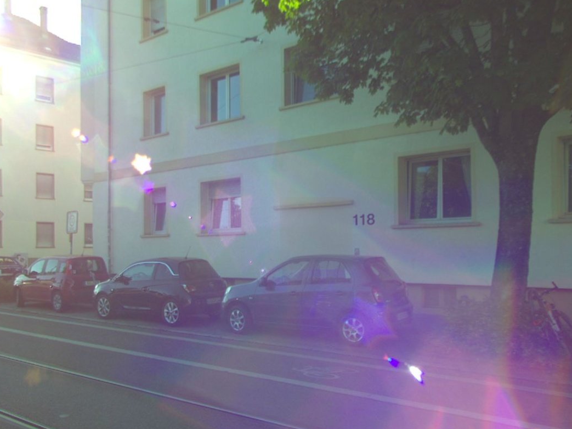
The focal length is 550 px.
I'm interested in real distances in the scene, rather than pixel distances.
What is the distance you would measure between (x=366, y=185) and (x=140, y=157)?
8.26m

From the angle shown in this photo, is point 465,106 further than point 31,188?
No

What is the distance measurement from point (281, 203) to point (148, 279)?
4.10 m

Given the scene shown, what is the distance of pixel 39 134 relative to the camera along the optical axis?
35.3m

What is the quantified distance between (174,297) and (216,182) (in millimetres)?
5313

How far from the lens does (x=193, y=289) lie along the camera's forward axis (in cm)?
1164

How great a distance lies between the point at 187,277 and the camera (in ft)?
38.6

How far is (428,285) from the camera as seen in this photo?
12.4 meters

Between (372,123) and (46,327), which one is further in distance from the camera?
(372,123)

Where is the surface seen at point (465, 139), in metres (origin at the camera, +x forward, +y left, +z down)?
(11.76, -3.65, -1.49)

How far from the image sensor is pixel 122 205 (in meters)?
18.3

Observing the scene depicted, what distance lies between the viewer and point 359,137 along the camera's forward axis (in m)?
13.1

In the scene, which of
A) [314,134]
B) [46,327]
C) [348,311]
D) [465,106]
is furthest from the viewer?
[314,134]

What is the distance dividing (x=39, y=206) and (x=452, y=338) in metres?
32.5

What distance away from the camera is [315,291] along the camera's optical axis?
9.71 meters

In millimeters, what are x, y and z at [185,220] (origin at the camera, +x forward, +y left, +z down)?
(16388, 3060, 179)

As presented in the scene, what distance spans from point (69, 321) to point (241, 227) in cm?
535

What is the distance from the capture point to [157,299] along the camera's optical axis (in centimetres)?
1182

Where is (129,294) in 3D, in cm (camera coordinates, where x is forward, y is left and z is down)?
(1240, 367, 182)

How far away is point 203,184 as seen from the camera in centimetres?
1624

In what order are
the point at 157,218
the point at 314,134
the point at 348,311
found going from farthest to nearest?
the point at 157,218
the point at 314,134
the point at 348,311

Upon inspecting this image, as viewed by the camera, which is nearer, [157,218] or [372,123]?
[372,123]

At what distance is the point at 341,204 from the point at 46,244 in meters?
27.8
